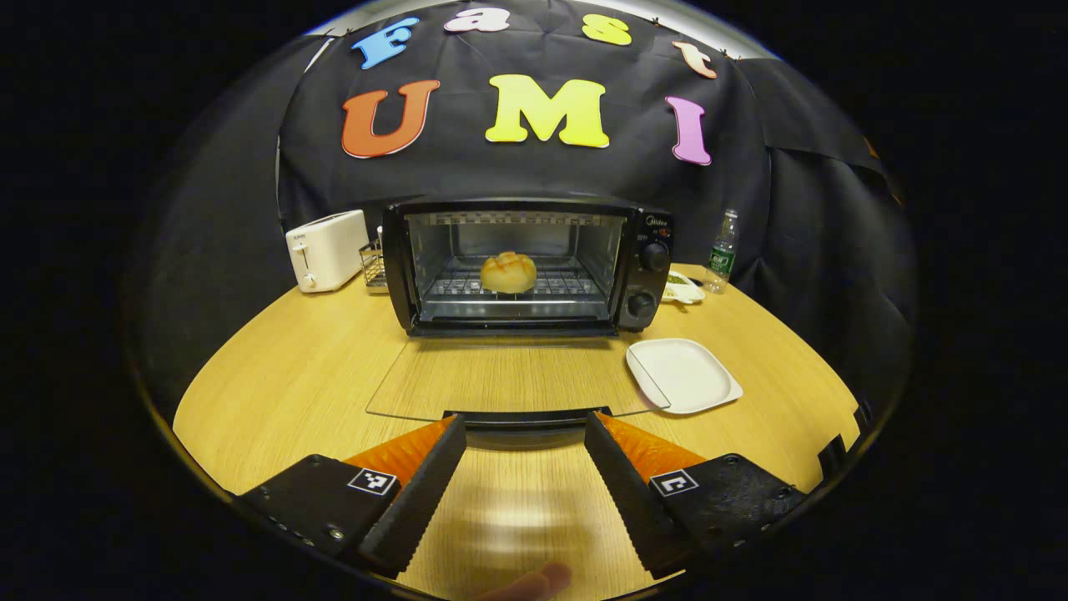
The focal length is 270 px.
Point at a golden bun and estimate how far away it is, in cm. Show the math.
Location: (508, 272)
Edge pixels: (481, 272), (536, 272)
Apparent span = 536 - 481 = 55 px
Actual span: about 6.8 cm
Depth = focal length * actual span / apparent span = 270 * 6.8 / 55 = 33.4 cm
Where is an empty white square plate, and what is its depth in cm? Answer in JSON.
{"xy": [684, 376], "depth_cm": 26.7}
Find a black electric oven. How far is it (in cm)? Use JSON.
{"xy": [647, 250], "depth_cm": 26.4}
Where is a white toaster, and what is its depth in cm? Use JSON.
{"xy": [325, 249], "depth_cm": 37.7}
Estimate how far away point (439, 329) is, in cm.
31.2
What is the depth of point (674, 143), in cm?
54.0
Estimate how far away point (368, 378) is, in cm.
25.1
